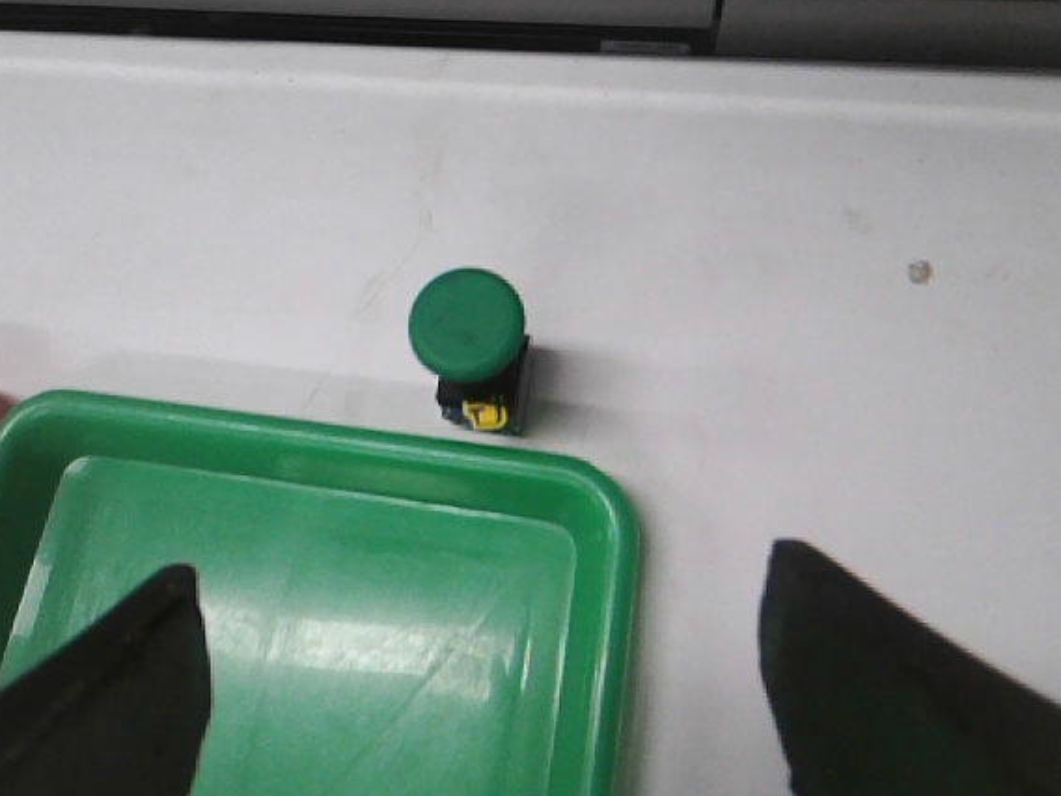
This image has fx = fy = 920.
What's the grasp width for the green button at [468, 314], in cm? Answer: 3.7 centimetres, roughly.
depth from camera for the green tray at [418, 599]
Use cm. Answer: It's 34.3 centimetres away.
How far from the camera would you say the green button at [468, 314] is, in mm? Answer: It's about 295 millimetres away.
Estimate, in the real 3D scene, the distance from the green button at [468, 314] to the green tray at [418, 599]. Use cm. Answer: I'd say 11.5 centimetres.
